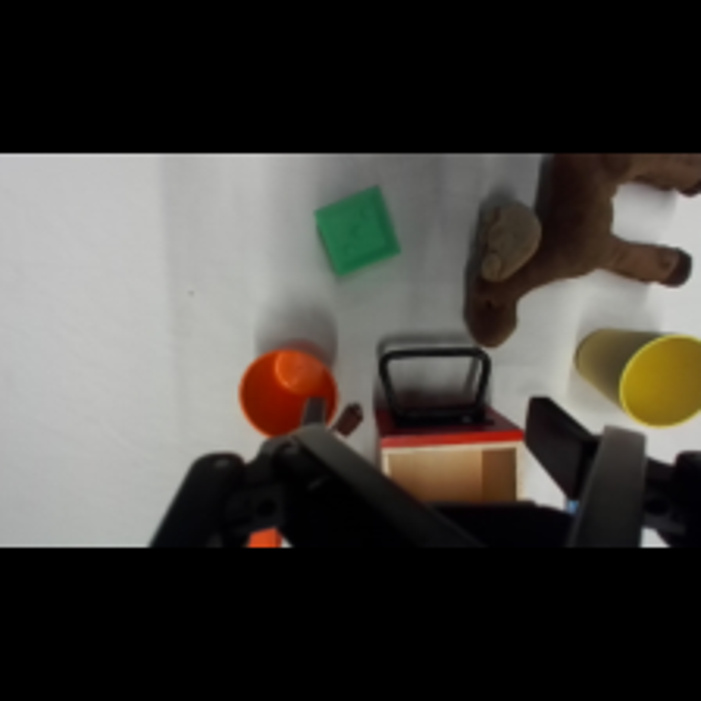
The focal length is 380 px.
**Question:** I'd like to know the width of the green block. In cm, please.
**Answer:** 5.3 cm.

